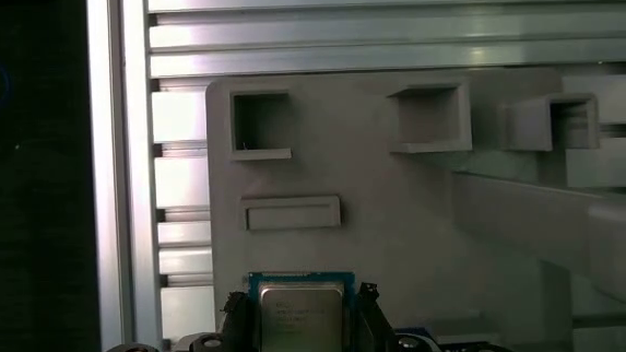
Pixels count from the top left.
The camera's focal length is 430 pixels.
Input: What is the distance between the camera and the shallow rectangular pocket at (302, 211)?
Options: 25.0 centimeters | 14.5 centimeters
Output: 25.0 centimeters
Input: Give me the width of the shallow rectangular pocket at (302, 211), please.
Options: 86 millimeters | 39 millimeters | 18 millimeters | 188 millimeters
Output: 18 millimeters
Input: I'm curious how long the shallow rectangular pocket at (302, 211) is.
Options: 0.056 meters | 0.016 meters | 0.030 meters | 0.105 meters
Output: 0.056 meters
